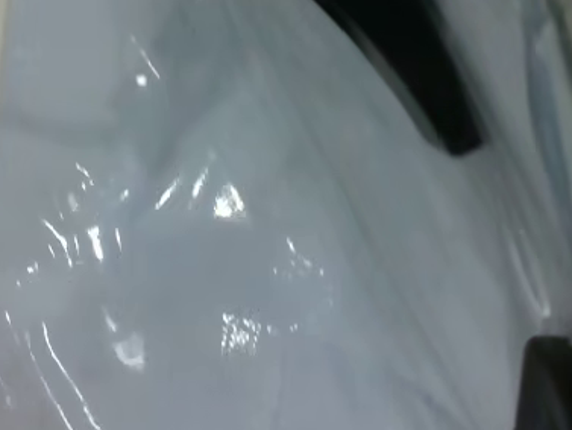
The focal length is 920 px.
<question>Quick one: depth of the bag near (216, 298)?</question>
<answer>25.8 cm</answer>
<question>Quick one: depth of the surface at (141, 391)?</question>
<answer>25.7 cm</answer>
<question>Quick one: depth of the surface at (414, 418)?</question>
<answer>23.2 cm</answer>
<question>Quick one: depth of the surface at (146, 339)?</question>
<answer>26.1 cm</answer>
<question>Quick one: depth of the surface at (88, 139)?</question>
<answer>28.1 cm</answer>
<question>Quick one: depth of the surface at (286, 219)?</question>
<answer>25.7 cm</answer>
